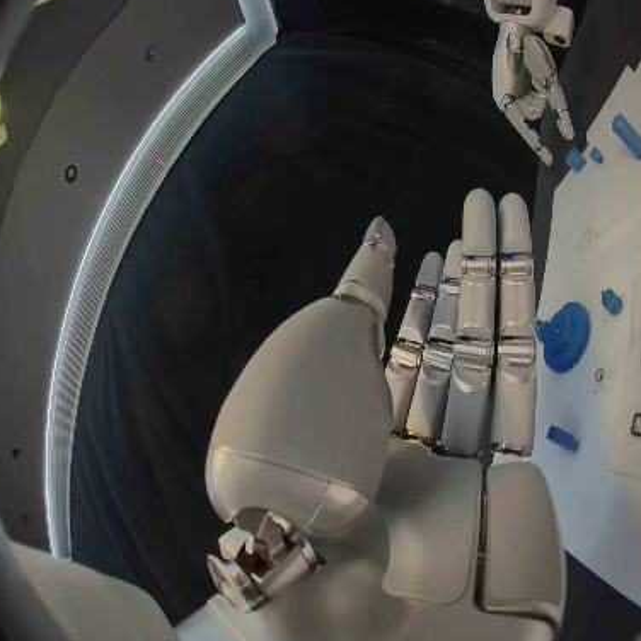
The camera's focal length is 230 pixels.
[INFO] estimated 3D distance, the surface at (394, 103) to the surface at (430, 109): 13.7 centimeters.
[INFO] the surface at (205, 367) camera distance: 71.8 centimeters.
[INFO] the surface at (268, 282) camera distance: 69.2 centimeters.
